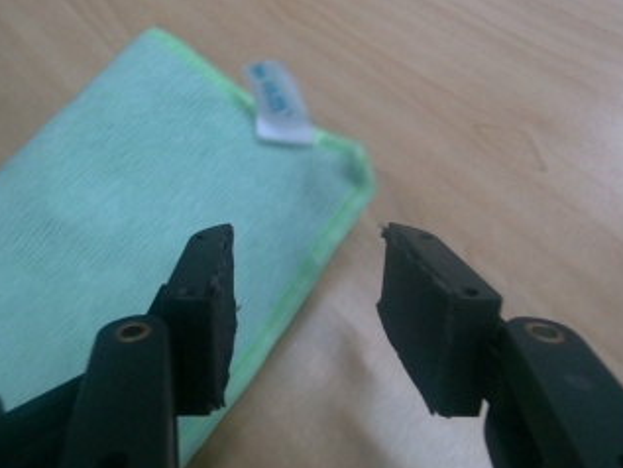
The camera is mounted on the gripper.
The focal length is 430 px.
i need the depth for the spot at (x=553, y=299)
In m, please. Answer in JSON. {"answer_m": 0.15}
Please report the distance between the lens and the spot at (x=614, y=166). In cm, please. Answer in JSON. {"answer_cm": 18}
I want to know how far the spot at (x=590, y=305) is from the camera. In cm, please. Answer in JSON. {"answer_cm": 15}
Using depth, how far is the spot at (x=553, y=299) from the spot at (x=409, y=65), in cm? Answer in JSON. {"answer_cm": 11}
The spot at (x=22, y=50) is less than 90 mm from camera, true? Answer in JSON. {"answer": false}
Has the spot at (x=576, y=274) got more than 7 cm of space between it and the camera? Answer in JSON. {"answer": true}
